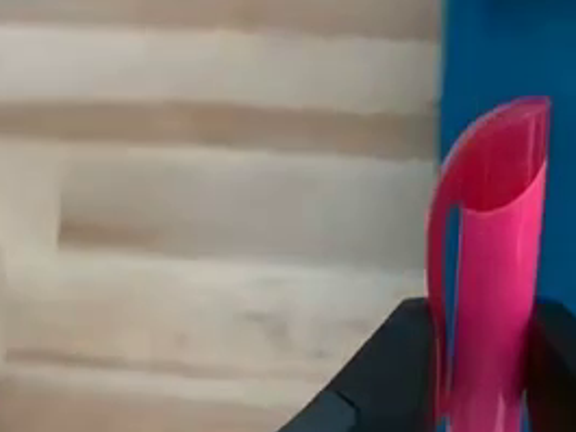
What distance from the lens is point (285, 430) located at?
2.59 inches

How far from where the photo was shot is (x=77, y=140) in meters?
0.29

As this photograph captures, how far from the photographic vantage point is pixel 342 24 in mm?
264

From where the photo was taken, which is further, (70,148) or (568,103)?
(70,148)

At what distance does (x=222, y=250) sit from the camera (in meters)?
0.28

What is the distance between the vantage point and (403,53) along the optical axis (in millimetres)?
260

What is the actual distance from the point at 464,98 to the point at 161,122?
116 mm

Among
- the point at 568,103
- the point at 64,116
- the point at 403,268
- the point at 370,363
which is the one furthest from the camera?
the point at 64,116

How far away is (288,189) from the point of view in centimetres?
27.5

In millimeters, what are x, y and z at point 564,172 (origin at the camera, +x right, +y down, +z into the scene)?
(102, -16, 247)

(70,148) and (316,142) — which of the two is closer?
(316,142)

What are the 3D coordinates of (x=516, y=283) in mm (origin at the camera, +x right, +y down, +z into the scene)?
(32, 9, 94)

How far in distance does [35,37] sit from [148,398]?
0.15 meters

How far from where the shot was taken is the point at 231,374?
28.8 cm

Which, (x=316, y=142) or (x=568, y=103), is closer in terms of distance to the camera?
(x=568, y=103)

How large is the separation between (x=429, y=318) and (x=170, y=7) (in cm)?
21.5

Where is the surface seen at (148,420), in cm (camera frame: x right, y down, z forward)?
(-5.4, 8.2, 29.8)

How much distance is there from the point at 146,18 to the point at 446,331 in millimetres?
215

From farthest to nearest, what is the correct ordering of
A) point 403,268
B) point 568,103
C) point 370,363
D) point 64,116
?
point 64,116
point 403,268
point 568,103
point 370,363

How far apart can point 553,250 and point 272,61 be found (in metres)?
0.13

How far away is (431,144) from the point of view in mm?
261

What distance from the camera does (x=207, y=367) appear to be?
0.29 m
